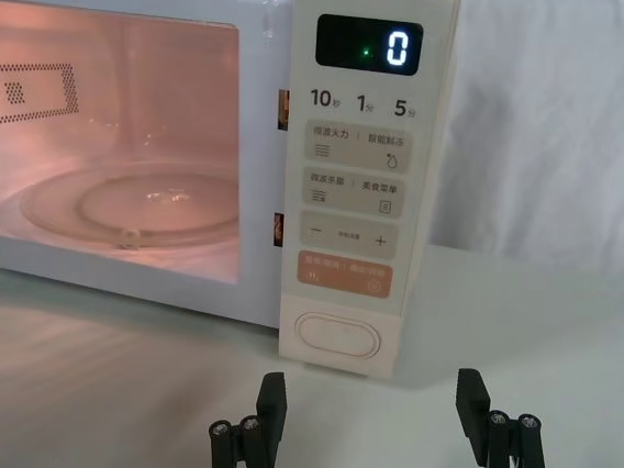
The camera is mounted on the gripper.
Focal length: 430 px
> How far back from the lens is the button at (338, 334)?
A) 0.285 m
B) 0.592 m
A
